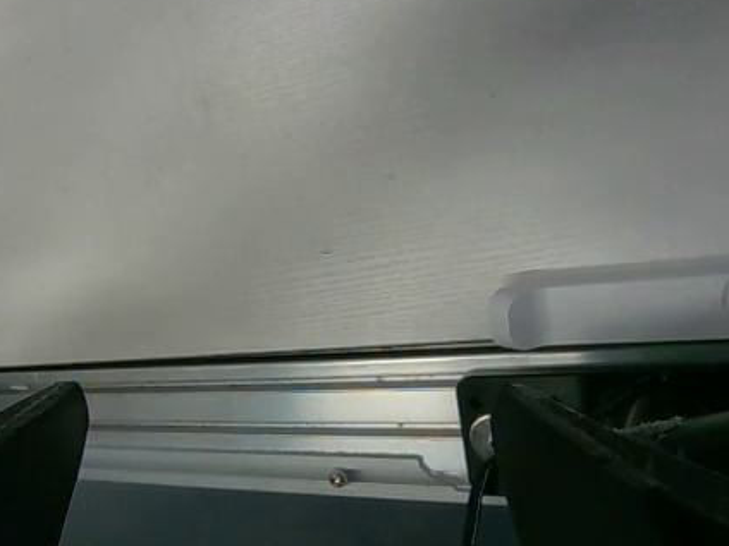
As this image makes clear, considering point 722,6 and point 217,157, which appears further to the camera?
point 217,157

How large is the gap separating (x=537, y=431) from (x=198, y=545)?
1.369 ft

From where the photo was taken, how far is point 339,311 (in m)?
0.391

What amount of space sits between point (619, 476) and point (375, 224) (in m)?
0.286

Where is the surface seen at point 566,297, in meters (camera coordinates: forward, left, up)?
(0.331, -0.094, -0.012)

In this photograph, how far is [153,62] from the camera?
1.306ft

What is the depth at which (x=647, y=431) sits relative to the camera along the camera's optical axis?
290mm

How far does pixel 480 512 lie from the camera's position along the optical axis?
38.5 centimetres

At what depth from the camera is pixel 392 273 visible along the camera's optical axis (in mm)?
375

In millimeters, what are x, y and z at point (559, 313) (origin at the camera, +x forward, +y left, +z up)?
(332, -92, -19)

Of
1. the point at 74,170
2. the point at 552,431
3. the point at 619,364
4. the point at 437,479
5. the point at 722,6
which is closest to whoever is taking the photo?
the point at 552,431

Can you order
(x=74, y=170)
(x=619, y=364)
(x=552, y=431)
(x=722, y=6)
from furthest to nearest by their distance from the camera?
(x=74, y=170)
(x=619, y=364)
(x=722, y=6)
(x=552, y=431)

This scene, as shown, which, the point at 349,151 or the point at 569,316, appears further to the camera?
the point at 349,151

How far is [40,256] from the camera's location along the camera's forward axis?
1.527 ft

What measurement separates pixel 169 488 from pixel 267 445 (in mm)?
97

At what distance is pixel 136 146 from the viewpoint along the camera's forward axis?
1.364 feet

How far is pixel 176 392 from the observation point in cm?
44.9

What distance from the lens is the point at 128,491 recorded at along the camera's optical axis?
0.487 meters

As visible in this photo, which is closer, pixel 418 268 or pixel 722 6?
pixel 722 6

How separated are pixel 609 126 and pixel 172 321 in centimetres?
28.0

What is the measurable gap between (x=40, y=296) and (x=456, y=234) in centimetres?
30.9

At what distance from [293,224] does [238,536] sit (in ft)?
0.747

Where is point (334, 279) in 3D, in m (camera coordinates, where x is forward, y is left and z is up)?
(0.388, 0.018, -0.004)
